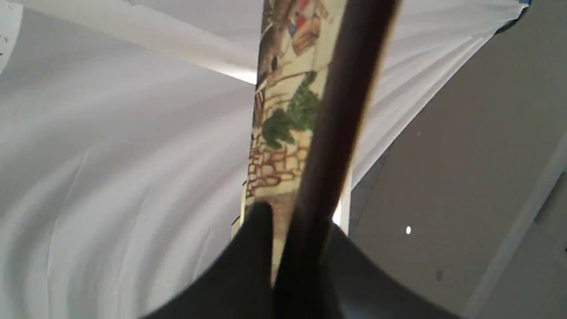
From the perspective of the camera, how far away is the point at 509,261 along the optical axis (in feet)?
9.859

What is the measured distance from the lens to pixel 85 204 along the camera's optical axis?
1298 millimetres

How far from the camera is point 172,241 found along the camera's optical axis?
1437mm

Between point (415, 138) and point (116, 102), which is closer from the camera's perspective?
point (116, 102)

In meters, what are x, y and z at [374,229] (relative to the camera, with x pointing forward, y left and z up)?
(3.788, -0.910, -0.880)

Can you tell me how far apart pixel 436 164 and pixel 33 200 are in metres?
2.945

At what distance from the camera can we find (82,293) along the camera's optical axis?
1.434 meters

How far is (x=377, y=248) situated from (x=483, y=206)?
1081mm

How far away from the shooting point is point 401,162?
11.762 feet

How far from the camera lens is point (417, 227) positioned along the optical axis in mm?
3456

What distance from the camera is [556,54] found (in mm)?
2752

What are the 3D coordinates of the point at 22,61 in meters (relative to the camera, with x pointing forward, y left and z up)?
(1.063, 0.677, 0.197)

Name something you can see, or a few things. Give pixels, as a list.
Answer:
- guard (327, 132)

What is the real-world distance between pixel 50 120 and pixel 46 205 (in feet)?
0.962

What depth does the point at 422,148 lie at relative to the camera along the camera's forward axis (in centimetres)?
343.7

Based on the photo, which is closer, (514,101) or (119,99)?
(119,99)

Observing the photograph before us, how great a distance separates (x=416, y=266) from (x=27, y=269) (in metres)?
3.015

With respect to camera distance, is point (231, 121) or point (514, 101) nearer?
point (231, 121)
